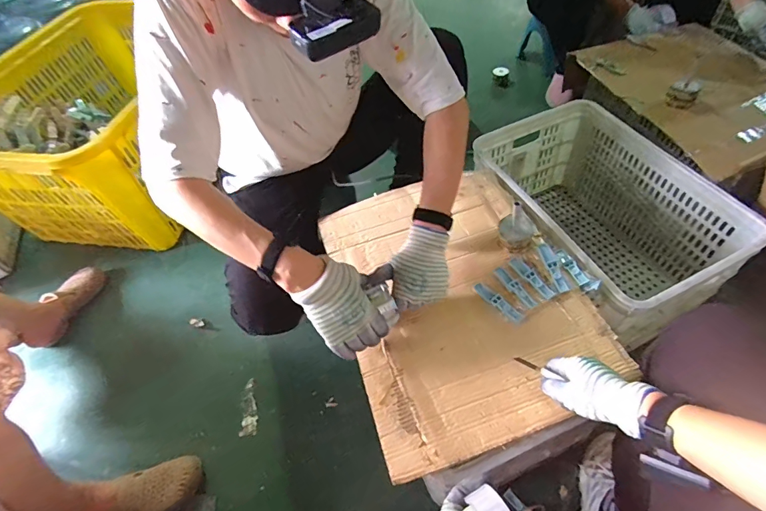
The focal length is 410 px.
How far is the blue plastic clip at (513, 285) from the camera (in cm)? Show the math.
Endpoints: (495, 269), (535, 307)
Physical size ≈ 9.1 cm
Size in pixels = √((535 - 495)² + (307 - 269)²) = 55 px
Depth = focal length × physical size / size in pixels = 410 × 9.1 / 55 = 67.8 cm
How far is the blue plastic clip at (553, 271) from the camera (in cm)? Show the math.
Endpoints: (541, 242), (566, 292)
Physical size ≈ 9.3 cm
Size in pixels = √((566 - 541)² + (292 - 242)²) = 56 px
Depth = focal length × physical size / size in pixels = 410 × 9.3 / 56 = 68.1 cm
